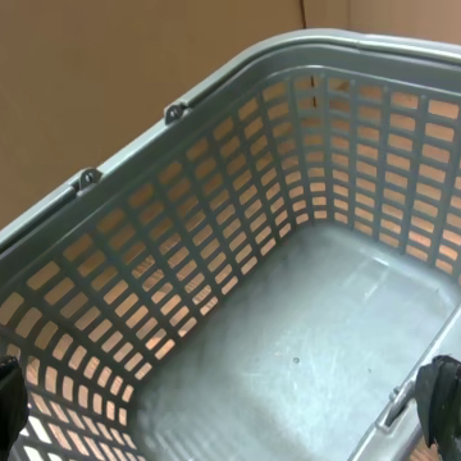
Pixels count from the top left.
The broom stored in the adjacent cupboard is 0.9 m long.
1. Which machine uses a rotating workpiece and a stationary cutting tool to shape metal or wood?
A lathe
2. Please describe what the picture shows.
The picture shows an empty grey plastic basket with slotted sides, viewed from above, with a brown surface behind it and dark gripper parts at the lower edges.
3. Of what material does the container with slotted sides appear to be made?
It appears to be made of plastic.
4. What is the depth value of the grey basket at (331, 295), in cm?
That's 50.2 centimeters.
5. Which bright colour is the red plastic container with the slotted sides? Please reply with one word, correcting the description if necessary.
Grey
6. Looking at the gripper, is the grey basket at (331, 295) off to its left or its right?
The answer is right.
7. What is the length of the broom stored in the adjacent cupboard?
The broom is 0.9 m long.
